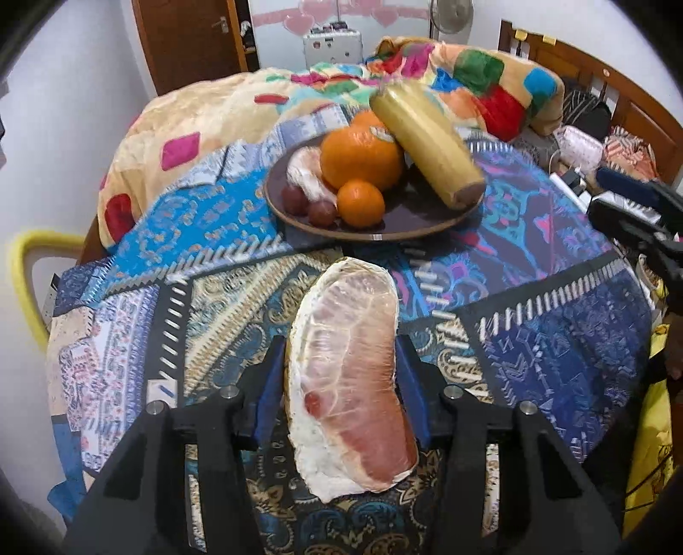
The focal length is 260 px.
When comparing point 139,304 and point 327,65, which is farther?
point 327,65

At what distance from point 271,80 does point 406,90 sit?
68.6 cm

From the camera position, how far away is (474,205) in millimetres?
167

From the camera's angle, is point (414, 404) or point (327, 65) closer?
point (414, 404)

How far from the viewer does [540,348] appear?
0.123 meters

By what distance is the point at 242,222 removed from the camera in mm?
210

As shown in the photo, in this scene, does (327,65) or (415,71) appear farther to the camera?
(327,65)

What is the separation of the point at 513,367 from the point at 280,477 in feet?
0.456

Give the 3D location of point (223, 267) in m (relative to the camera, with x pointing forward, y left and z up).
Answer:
(0.184, 0.090, 0.006)

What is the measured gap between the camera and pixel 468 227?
18.6cm

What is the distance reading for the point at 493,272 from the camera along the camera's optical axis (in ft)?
0.524

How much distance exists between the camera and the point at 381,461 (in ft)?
0.277

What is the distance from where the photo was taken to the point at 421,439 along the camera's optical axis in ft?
0.214

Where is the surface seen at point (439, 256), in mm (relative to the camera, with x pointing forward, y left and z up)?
(172, -67, 13)

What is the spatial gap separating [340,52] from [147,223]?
1589 millimetres

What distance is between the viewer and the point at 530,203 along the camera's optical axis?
0.202 metres

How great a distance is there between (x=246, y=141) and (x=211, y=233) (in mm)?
285
